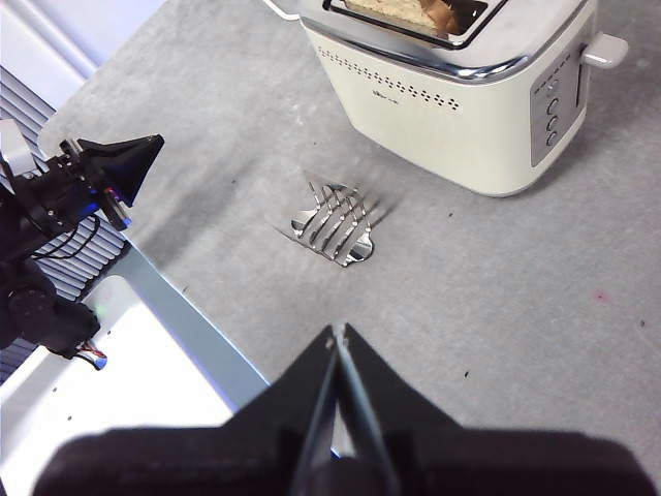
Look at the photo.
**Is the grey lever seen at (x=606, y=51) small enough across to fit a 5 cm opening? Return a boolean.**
True

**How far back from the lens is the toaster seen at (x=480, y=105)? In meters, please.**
0.349

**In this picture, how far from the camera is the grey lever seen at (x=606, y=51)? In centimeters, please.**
34.9

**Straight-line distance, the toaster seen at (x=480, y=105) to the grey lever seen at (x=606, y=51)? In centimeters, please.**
10.3

